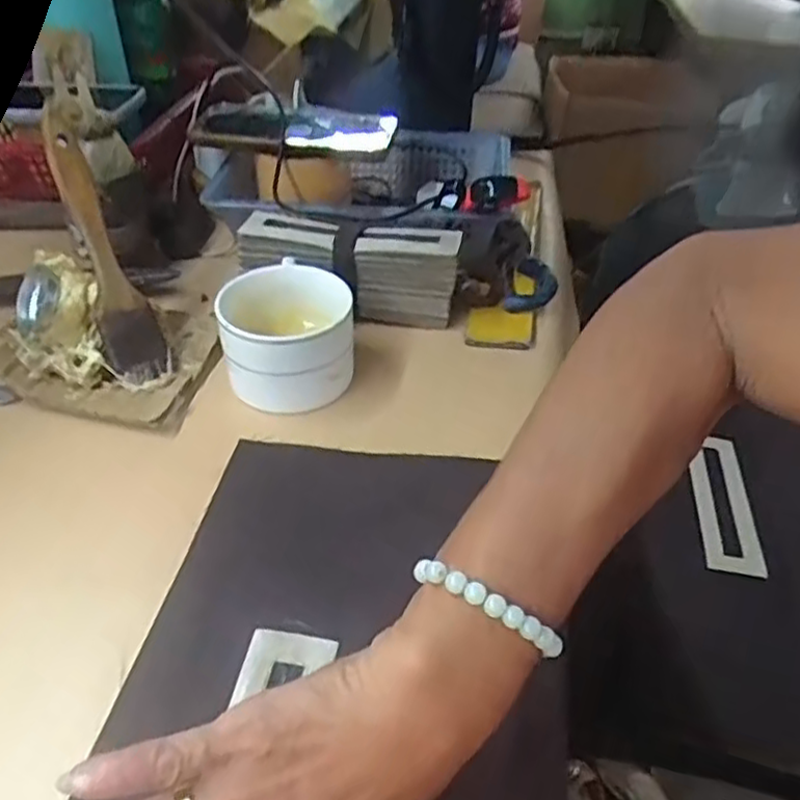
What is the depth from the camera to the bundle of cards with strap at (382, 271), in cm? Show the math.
Edge pixels: (239, 259), (457, 281)
Real size across the view ≈ 16.2 cm
Size in pixels = √((457 - 239)² + (281 - 259)²) = 219 px
Focal length ≈ 720 px
Distance = focal length · real size / size in pixels = 720 · 16.2 / 219 = 53.3 cm
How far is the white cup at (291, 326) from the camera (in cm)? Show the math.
Edge pixels: (288, 257), (288, 414)
Real size across the view ≈ 10.4 cm
Size in pixels = 414 - 257 = 157 px
Distance = focal length · real size / size in pixels = 720 · 10.4 / 157 = 47.7 cm
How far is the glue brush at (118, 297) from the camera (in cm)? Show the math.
Edge pixels: (52, 96), (147, 380)
Real size across the view ≈ 18.8 cm
Size in pixels = √((147 - 52)² + (380 - 96)²) = 299 px
Distance = focal length · real size / size in pixels = 720 · 18.8 / 299 = 45.3 cm
